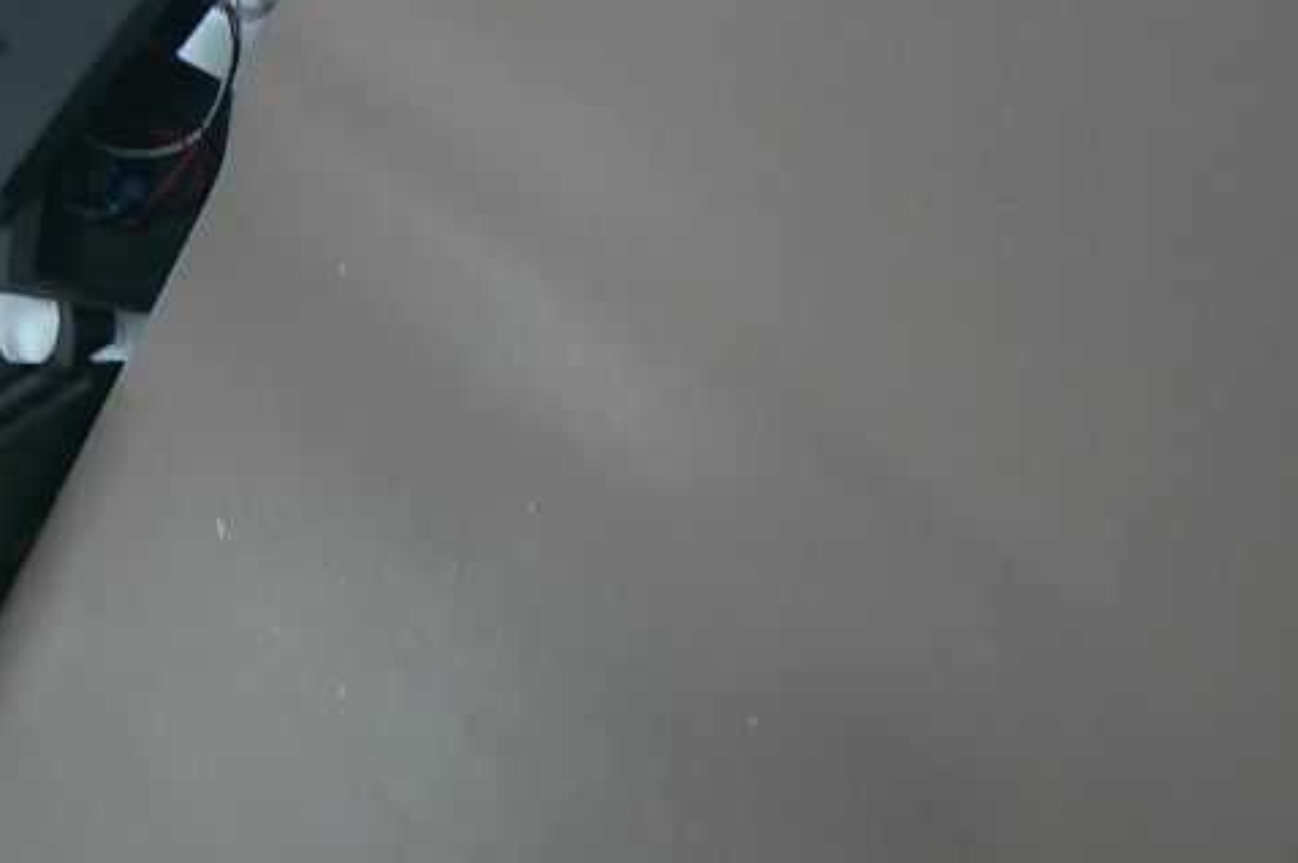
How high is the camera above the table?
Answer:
30.2 centimeters.
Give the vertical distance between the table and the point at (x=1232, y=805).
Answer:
0.0 centimeters.
